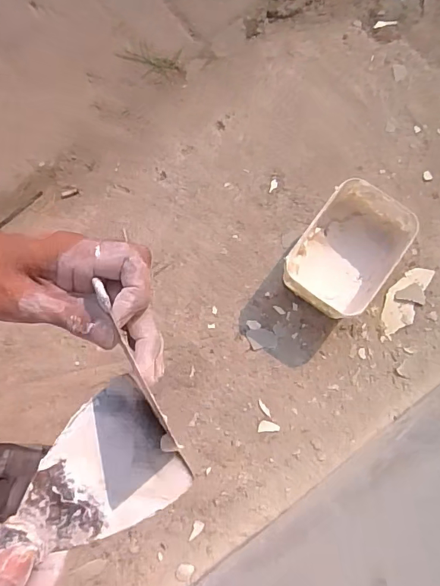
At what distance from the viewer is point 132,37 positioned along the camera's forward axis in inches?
33.18

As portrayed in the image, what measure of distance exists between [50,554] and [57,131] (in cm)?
75.6

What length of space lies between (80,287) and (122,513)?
0.492 ft

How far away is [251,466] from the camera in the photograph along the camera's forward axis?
26.95 inches

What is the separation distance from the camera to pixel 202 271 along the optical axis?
0.734 m

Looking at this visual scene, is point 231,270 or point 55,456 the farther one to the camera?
point 231,270

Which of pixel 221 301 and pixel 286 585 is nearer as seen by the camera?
pixel 286 585

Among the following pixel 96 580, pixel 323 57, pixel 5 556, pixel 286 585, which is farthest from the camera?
pixel 323 57

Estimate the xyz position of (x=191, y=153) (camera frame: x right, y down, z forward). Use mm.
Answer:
(-51, -254, 784)

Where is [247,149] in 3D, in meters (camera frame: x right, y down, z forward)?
(0.049, -0.255, 0.767)

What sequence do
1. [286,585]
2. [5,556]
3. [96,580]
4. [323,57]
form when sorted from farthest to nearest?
[323,57] > [96,580] > [286,585] > [5,556]

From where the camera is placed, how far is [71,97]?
0.834m

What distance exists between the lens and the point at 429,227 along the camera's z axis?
73.9cm

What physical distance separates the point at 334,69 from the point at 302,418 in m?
0.627

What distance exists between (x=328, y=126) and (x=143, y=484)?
69.5 cm

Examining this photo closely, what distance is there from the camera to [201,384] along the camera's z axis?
0.701 meters

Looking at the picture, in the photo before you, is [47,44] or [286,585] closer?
[286,585]

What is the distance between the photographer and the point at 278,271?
72.5cm

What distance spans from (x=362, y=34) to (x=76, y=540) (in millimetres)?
925

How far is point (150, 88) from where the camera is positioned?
83.3 centimetres

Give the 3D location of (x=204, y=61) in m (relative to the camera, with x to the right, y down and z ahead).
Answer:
(-0.029, -0.444, 0.828)

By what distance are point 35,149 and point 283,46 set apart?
51.0 cm

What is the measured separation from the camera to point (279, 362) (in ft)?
2.308
